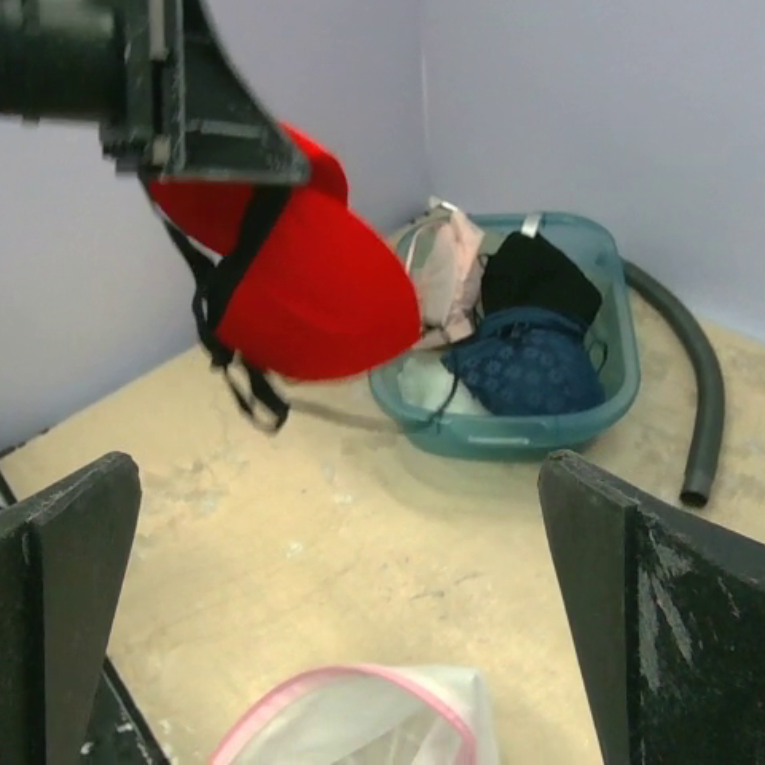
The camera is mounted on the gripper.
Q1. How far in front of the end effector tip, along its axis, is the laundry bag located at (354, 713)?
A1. Only counting the approach direction, the laundry bag located at (354, 713) is forward of the fingertip plane by 0.04 meters.

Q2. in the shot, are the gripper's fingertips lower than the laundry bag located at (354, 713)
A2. No.

